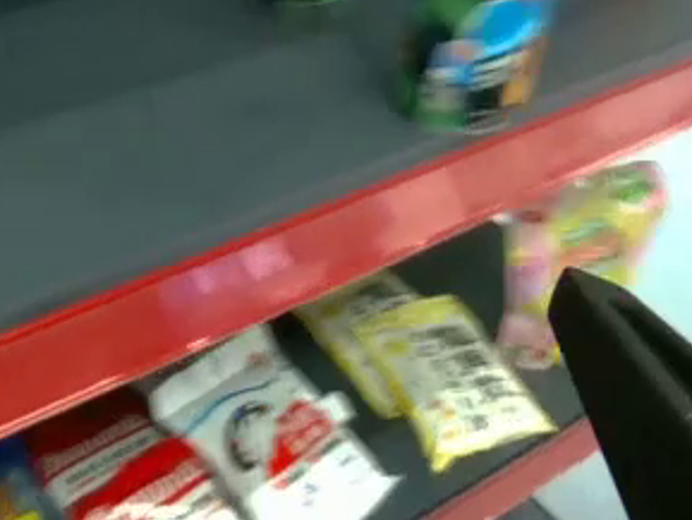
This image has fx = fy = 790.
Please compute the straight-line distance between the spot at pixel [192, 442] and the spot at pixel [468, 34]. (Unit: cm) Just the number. 45.3
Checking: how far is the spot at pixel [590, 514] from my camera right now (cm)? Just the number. 121.7
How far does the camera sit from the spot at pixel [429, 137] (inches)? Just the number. 16.3
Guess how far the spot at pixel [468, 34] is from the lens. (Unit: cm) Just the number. 39.0
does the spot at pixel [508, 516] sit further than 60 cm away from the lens Yes.
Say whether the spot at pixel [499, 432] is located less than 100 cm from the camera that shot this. Yes.
